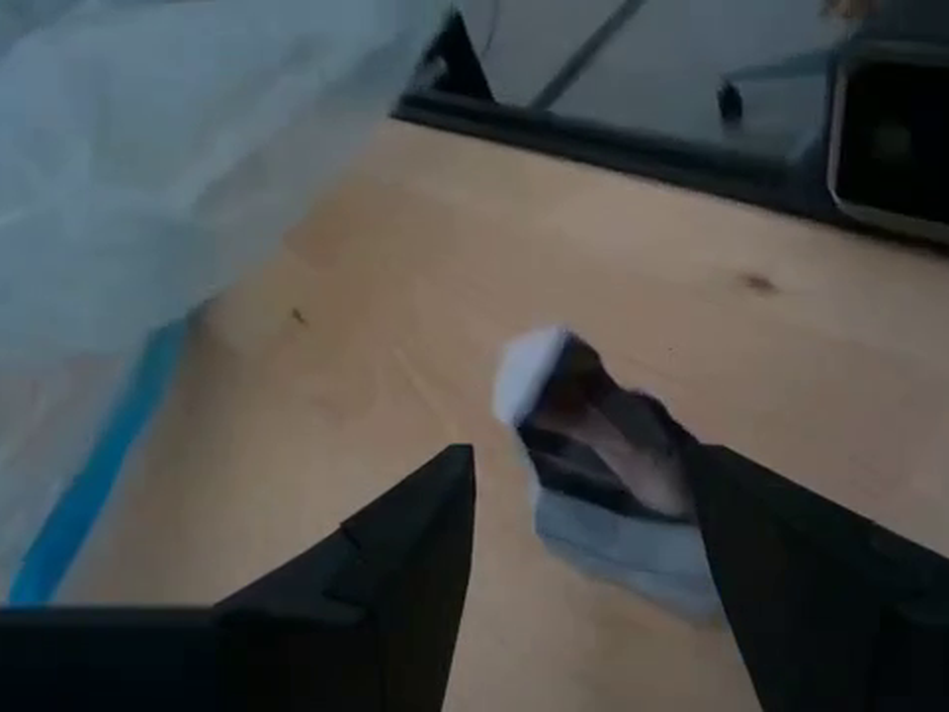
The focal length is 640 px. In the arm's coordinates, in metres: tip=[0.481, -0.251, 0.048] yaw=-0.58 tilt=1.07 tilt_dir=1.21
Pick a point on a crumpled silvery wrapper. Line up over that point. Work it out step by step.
Crumpled silvery wrapper: at (596, 465)
Where the gripper would land: (645, 547)
Error right in the image ≈ -0.010 m
Error up in the image ≈ 0.020 m
Image right, in the arm's axes = (cos(yaw), sin(yaw)) = (cos(-0.58), sin(-0.58)) = (0.836, -0.548)
Image up, in the arm's axes = (-sin(yaw), cos(yaw)) = (0.548, 0.836)
Move = error right · image right + error up · image up = -0.010 · (0.836, -0.548) + 0.020 · (0.548, 0.836) = (0.003, 0.022) m
Goal = tip + move = (0.481, -0.251) + (0.003, 0.022) = (0.484, -0.229) m
Distance to move = √(0.003² + 0.022²) = 0.022 m
Lined up to begin with (within 0.02 m)? 0.022 ≥ 0.02, so no
